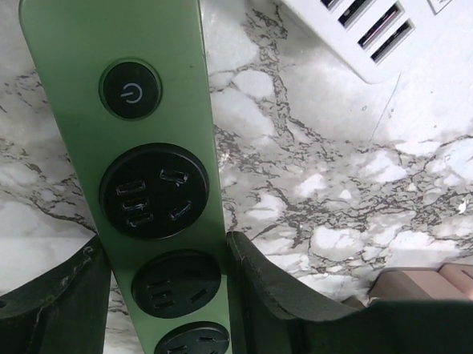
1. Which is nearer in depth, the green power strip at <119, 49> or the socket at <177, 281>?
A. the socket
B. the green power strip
B
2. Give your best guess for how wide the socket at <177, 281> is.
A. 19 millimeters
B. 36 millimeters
B
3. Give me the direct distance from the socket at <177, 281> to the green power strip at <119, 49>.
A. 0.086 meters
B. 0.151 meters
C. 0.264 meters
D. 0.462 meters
A
